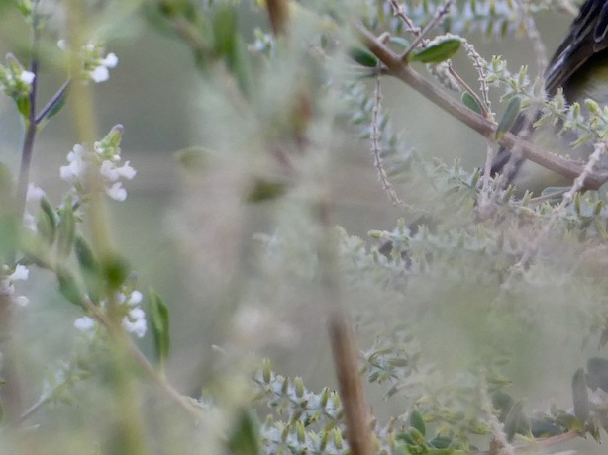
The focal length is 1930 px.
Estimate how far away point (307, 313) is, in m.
0.315
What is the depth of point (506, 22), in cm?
54.8
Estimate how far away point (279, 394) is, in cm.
38.8
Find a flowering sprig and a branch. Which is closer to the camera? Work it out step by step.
Flowering sprig: at (99, 165), depth ≈ 33.7 cm
Branch: at (469, 115), depth ≈ 40.6 cm
Depths: 33.7 < 40.6
Answer: flowering sprig
